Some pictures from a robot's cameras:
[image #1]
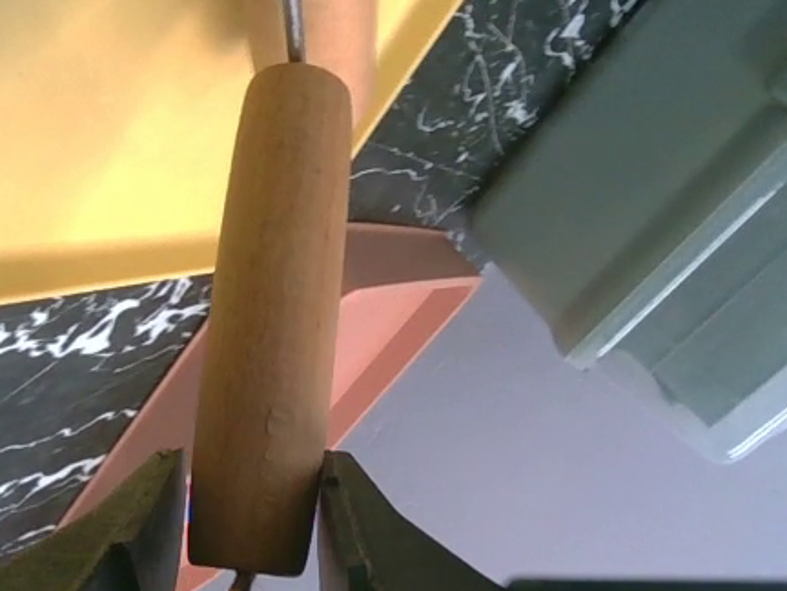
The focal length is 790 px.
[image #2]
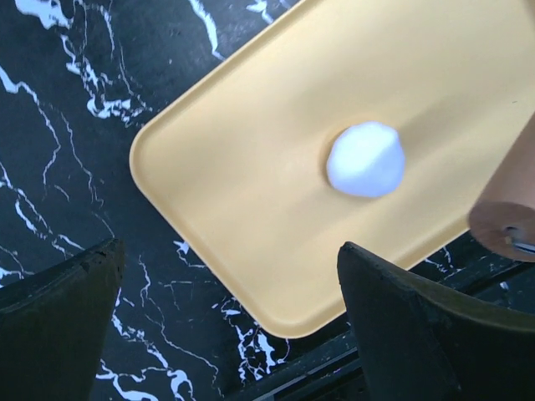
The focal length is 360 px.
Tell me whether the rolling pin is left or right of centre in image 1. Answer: left
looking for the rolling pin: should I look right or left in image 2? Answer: right
